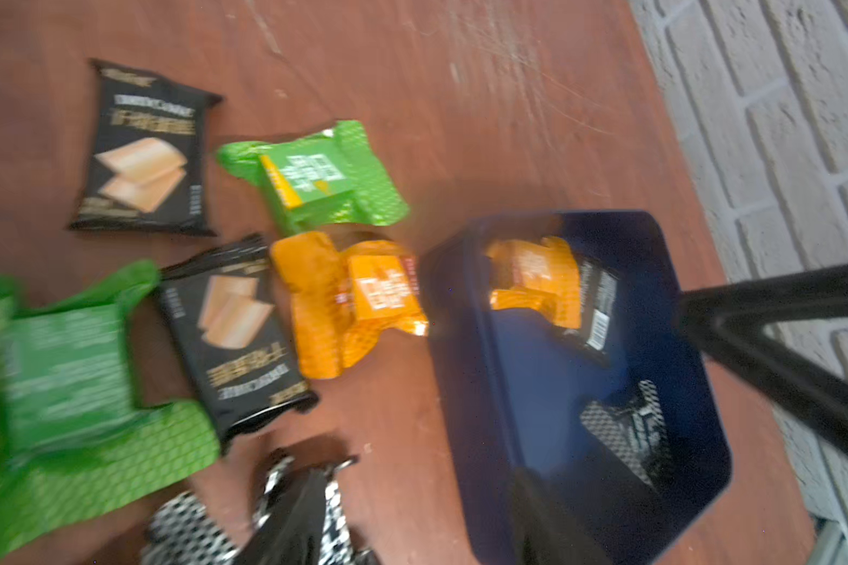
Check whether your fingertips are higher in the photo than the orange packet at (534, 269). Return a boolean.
False.
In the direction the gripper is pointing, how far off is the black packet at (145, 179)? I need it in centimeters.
Along the gripper's pointing direction, the black packet at (145, 179) lies ahead of the fingertips by 9.7 centimeters.
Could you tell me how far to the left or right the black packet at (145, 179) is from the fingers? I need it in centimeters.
To be in line with the black packet at (145, 179), the fingertips should slide 12.0 centimeters to the left.
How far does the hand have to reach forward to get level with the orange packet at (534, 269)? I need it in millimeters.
To be level with the orange packet at (534, 269), the gripper must still advance 168 millimeters.
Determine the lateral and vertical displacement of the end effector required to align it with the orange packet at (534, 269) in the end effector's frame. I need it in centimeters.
Aligning the claw with the orange packet at (534, 269) in the gripper frame takes 8.0 centimeters to the right and 2.3 centimeters down.
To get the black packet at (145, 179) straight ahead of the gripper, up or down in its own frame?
In the gripper's frame, pointing straight at the black packet at (145, 179) requires the gripper to move up.
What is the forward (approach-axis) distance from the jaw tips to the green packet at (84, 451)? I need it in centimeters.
Along the tool axis, the green packet at (84, 451) sits beyond the tool tip by 2.5 centimeters.
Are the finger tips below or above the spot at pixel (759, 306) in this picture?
In the picture, the finger tips are below the spot at pixel (759, 306).
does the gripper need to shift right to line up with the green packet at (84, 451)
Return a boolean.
false
